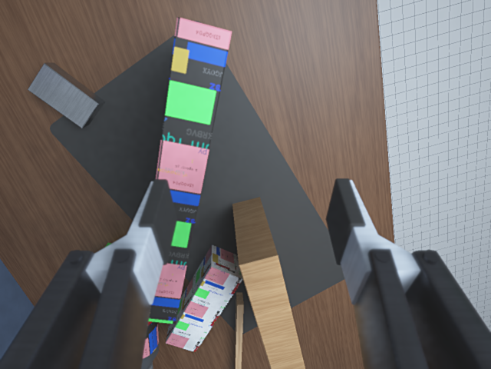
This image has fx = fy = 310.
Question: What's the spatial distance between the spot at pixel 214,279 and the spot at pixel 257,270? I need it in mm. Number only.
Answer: 112

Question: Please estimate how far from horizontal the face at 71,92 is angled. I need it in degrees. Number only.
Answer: 0

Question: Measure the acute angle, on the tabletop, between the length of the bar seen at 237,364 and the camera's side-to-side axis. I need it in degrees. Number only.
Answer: 88

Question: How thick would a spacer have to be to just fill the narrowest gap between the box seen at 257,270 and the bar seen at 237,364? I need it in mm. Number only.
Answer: 22

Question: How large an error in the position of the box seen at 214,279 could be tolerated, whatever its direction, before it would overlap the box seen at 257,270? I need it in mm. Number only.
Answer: 9

